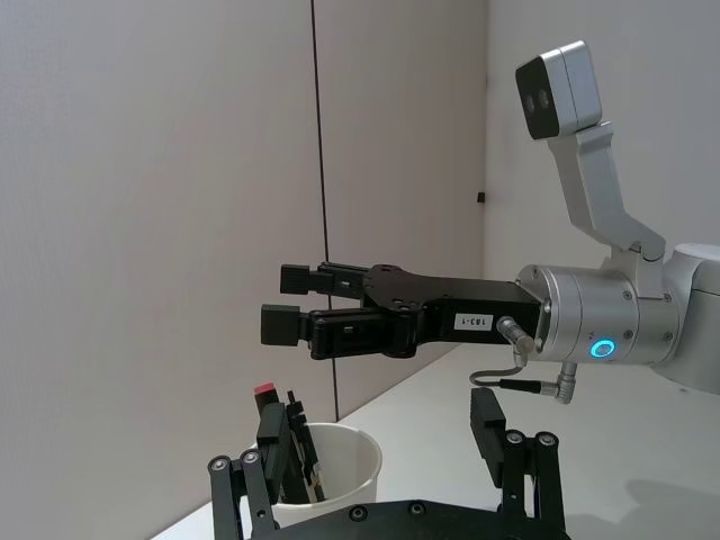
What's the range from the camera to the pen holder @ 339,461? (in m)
0.311 m

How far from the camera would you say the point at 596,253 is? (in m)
0.694 m

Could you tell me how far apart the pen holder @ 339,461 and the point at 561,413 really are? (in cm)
38.9 cm

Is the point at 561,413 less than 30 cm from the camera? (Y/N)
N

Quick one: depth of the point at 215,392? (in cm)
40.9 cm

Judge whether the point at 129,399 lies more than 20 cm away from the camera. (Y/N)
Y

